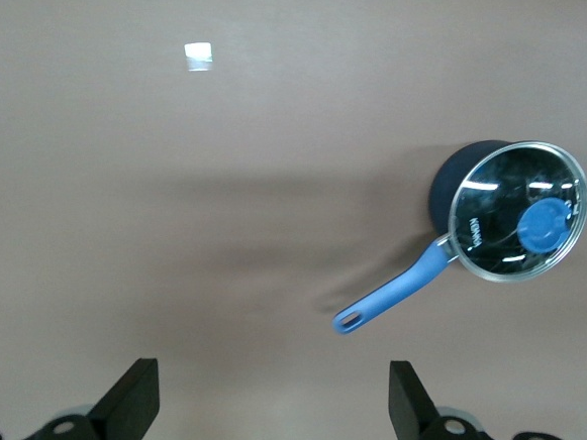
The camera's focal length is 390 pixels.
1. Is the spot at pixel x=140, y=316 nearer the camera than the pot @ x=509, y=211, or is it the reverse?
the pot @ x=509, y=211
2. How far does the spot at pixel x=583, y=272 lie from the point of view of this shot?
57.9 centimetres
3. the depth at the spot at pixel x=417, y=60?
48.0 centimetres
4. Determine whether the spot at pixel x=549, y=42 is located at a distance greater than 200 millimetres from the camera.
yes
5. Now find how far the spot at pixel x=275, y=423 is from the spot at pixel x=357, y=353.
17.9 centimetres
